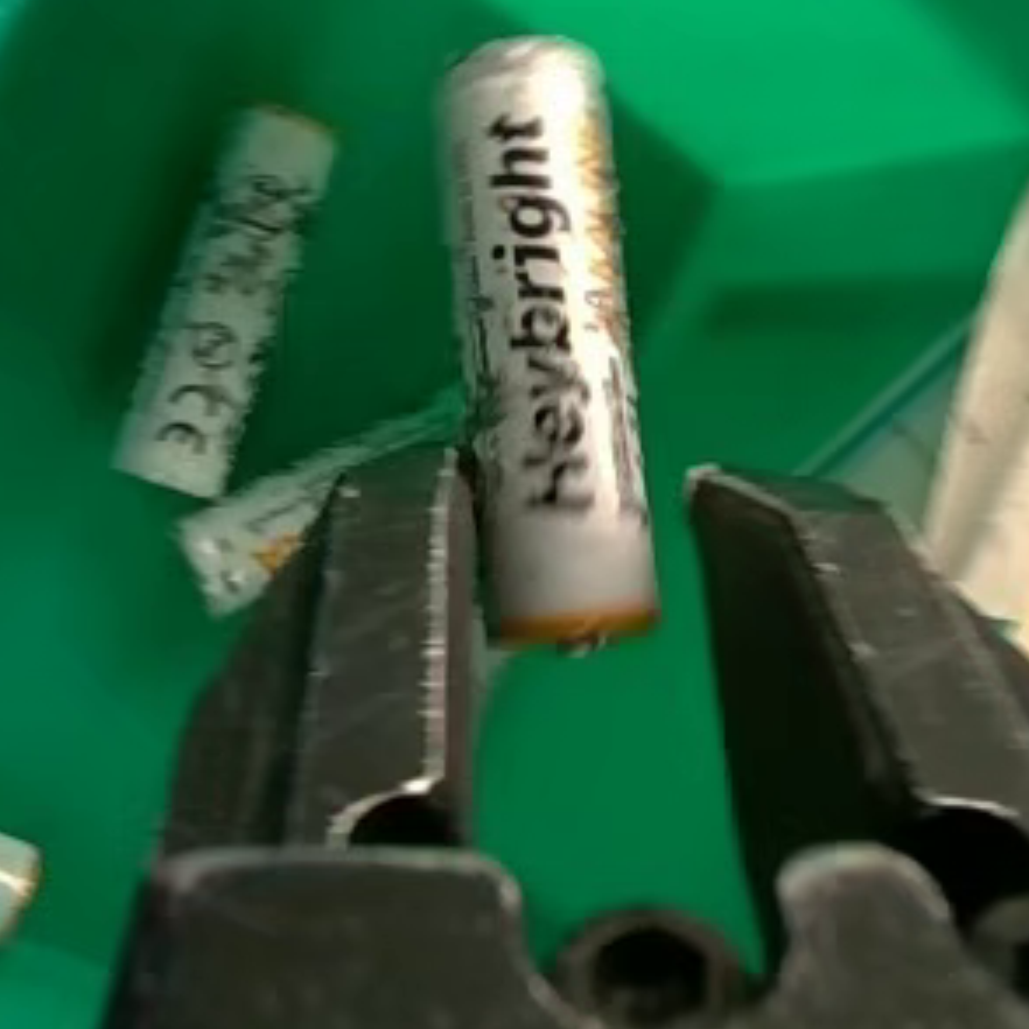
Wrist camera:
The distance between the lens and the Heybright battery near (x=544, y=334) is 11 cm.
